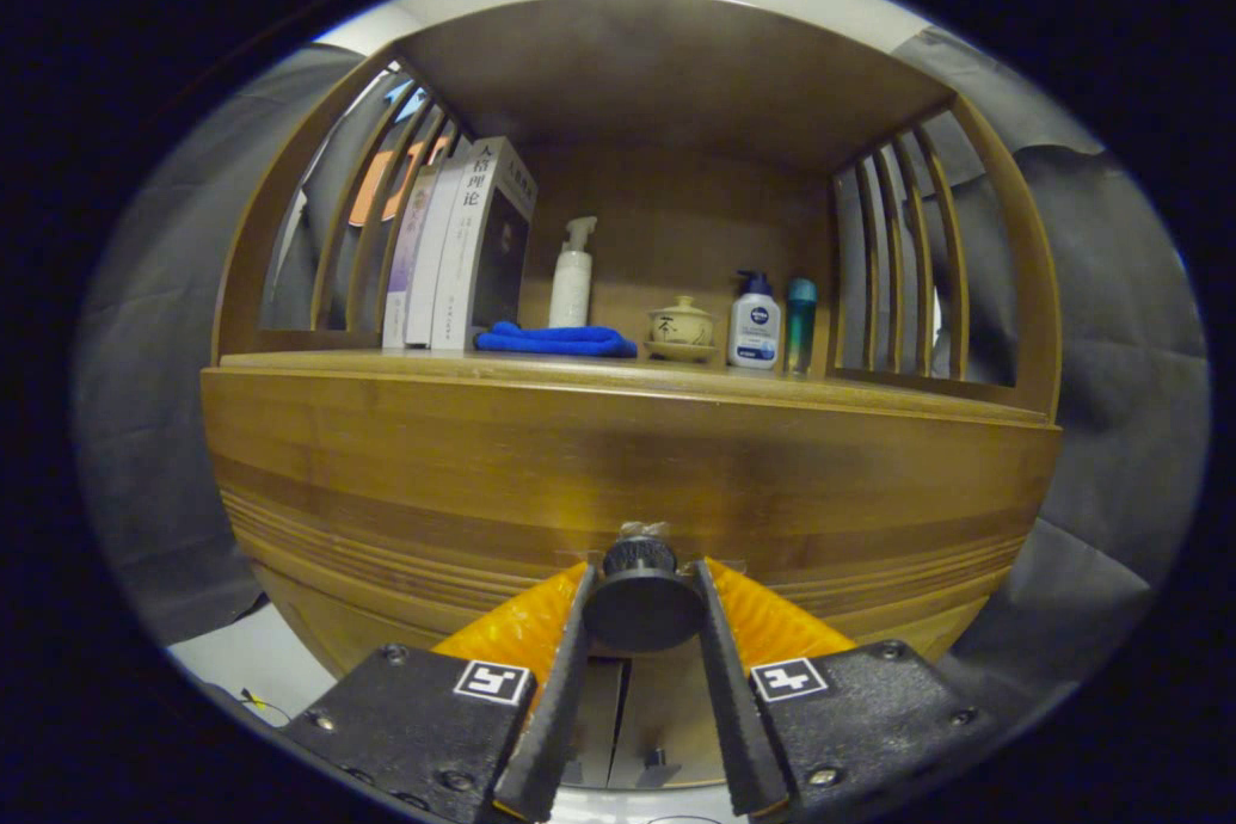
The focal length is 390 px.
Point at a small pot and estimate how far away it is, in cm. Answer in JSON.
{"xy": [680, 324], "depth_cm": 42.7}
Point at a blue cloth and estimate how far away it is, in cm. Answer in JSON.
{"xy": [579, 339], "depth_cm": 36.0}
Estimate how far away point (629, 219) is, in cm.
47.4
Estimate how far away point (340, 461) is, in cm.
13.6
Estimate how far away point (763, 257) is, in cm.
49.3
